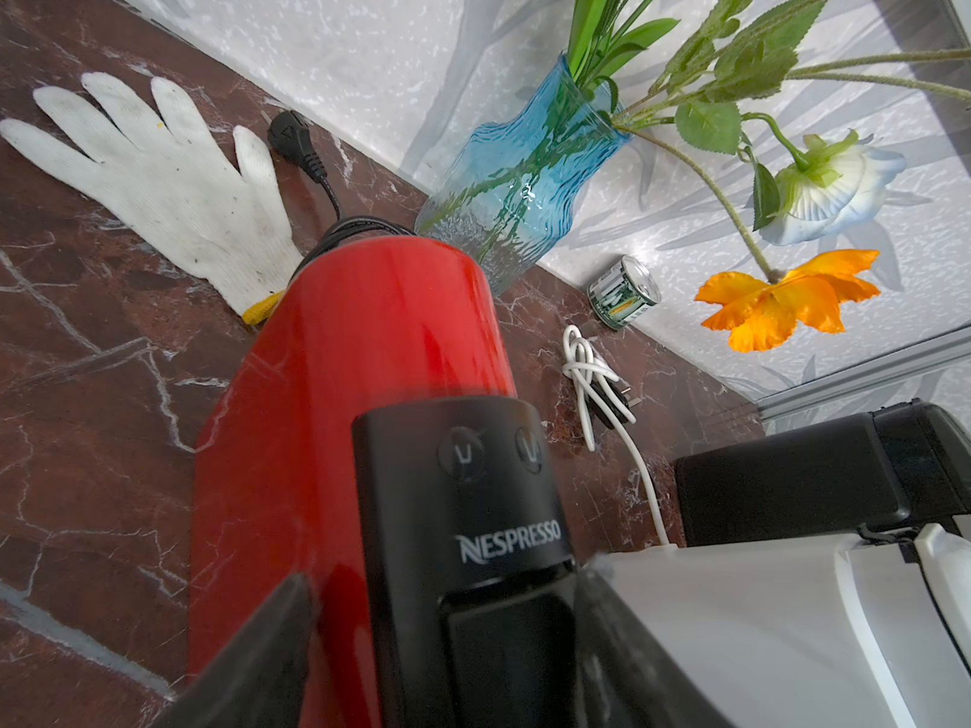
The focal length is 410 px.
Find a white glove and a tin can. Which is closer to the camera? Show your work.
White glove: at (155, 170), depth ≈ 29.8 cm
Tin can: at (624, 292), depth ≈ 54.1 cm
Comparison: 29.8 < 54.1
Answer: white glove
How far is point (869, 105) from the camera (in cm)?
40.4
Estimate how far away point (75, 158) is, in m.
0.272
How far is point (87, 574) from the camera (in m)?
0.201
